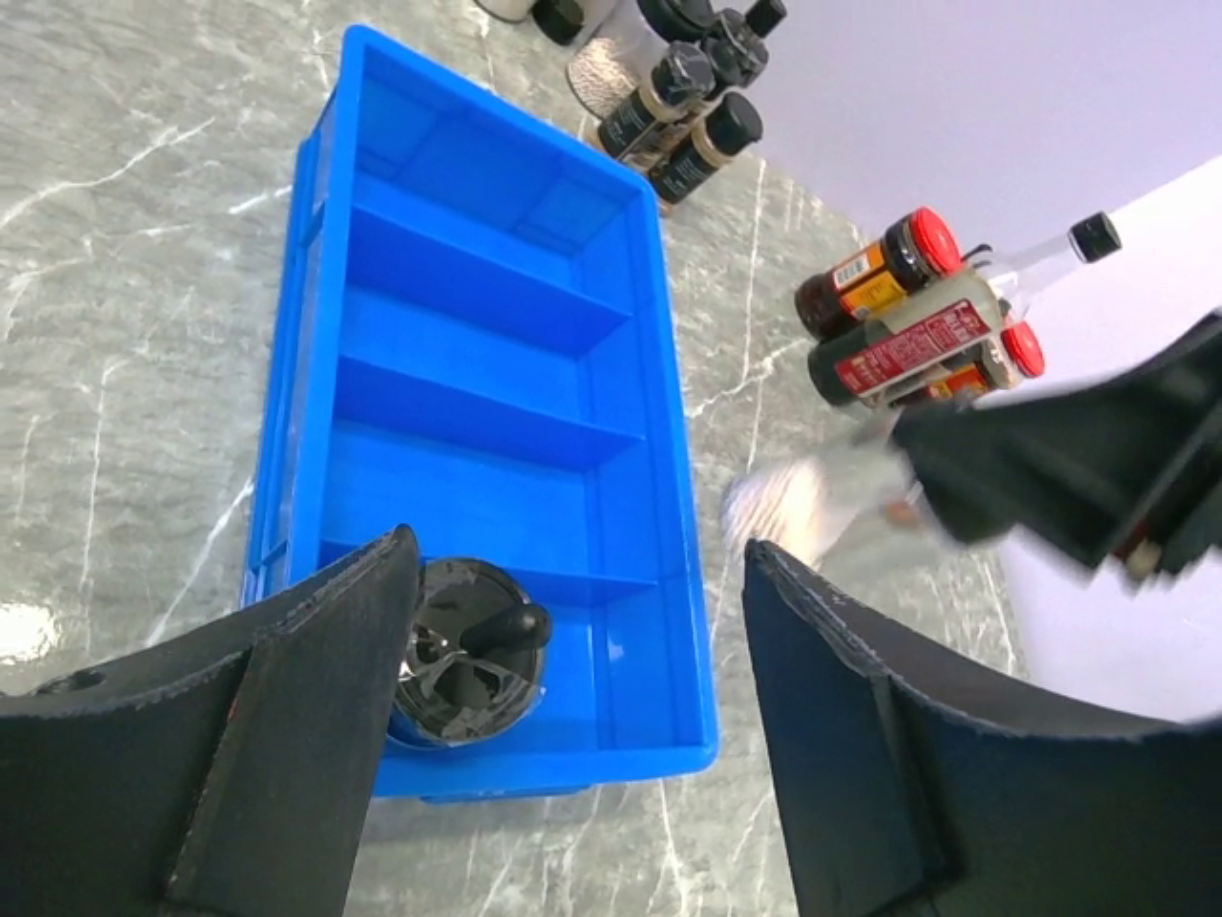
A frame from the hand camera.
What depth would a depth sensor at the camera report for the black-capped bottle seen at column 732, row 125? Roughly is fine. approx. 21 in
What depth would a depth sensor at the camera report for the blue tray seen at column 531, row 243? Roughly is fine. approx. 20 in
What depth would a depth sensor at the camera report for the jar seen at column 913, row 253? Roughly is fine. approx. 25 in
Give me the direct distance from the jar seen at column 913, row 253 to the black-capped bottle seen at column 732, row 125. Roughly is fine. approx. 8 in
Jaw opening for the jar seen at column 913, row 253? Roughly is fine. approx. 2 in
